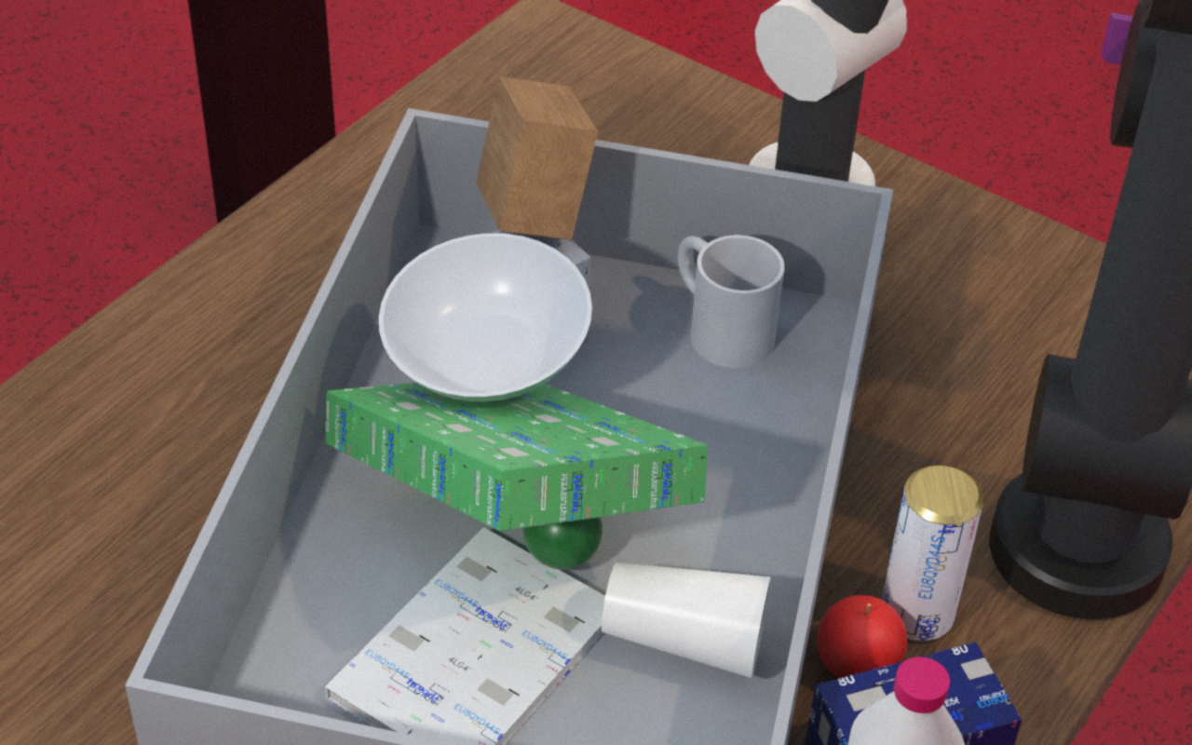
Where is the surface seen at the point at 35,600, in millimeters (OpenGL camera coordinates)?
(-398, -162, -1430)

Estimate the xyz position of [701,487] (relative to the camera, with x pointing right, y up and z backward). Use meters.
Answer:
(0.071, -0.078, -1.362)

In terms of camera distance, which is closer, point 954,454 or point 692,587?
point 692,587

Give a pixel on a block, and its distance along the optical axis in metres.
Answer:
(535,158), 1.520 metres

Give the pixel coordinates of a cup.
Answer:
(689, 613)

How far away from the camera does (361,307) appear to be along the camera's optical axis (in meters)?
1.590

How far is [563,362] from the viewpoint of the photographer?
4.695 feet

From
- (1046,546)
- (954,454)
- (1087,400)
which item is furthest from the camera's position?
(954,454)

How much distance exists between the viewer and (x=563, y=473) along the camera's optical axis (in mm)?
1295

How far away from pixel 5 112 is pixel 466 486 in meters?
1.958

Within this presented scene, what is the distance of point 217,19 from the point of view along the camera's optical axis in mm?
2576

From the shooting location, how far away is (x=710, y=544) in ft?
4.864

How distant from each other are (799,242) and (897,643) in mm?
403

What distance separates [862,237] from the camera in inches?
64.05

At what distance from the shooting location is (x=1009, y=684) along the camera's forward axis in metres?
1.404

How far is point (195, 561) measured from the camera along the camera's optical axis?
1.306 meters

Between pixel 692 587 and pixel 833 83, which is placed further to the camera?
pixel 833 83

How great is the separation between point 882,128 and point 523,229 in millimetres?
1620

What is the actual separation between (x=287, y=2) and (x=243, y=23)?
0.083m
